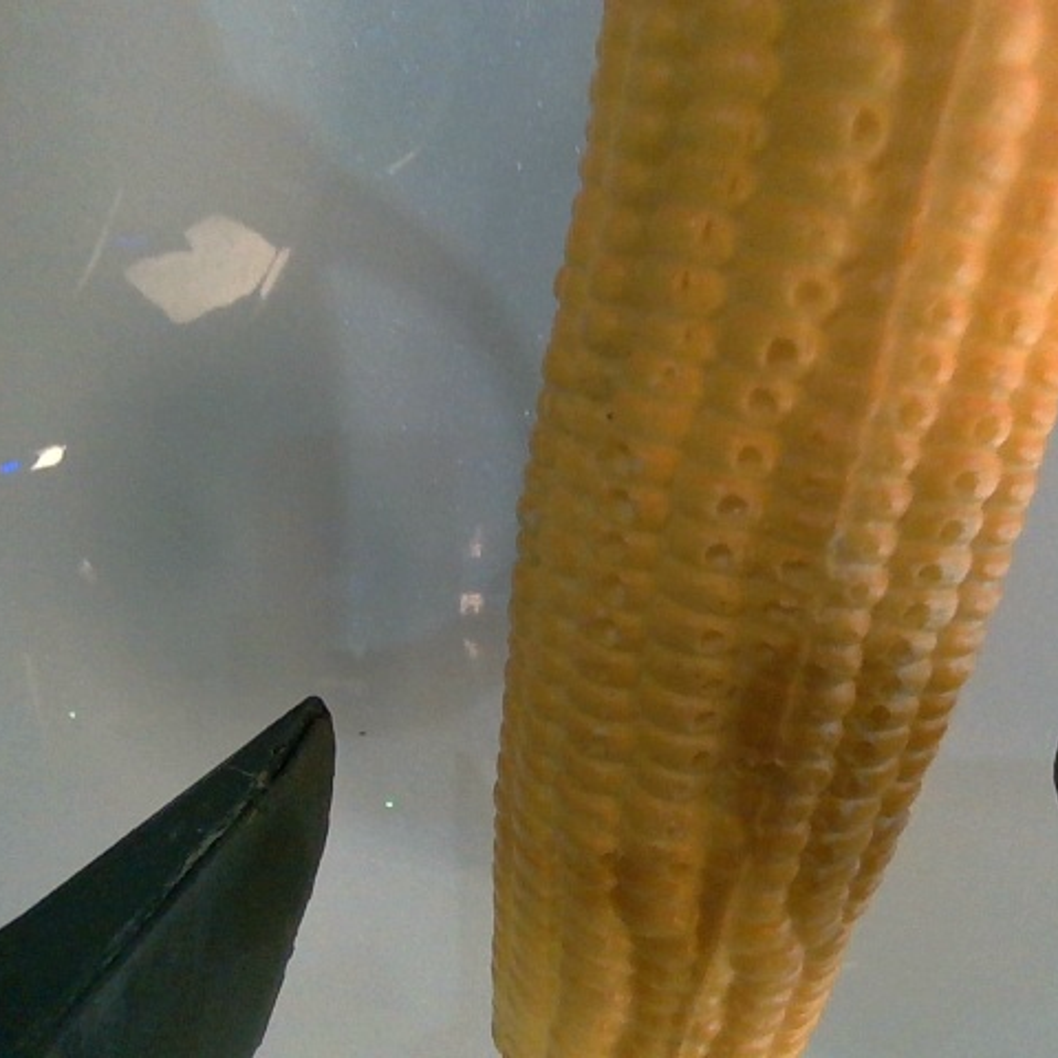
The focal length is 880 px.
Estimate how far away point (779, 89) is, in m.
0.064
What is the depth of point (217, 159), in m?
0.117
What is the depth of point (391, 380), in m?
0.124
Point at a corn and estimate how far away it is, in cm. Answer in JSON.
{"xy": [849, 214], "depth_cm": 6.5}
